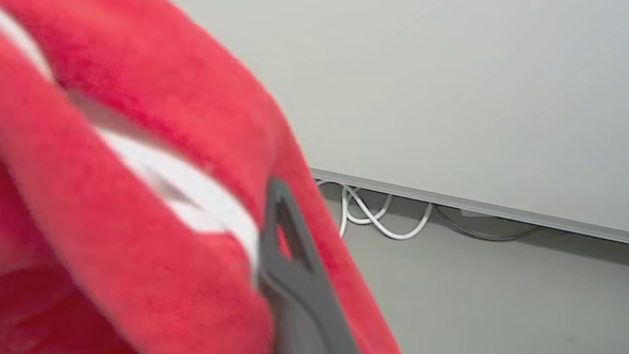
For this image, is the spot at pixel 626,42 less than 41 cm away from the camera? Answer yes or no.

no

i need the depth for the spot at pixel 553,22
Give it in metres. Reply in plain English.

The spot at pixel 553,22 appears at a camera distance of 0.578 m.

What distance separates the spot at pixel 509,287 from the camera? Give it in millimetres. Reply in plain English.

In this image, the depth of the spot at pixel 509,287 is roughly 748 mm.

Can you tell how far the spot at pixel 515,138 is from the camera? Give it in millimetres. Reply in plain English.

The spot at pixel 515,138 appears at a camera distance of 680 mm.

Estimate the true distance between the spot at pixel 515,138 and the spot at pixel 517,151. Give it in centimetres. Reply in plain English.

Measured in 3D, the distance from the spot at pixel 515,138 to the spot at pixel 517,151 is 2.1 cm.

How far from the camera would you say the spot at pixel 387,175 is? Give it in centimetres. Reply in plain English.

In this image, the depth of the spot at pixel 387,175 is roughly 78.6 cm.

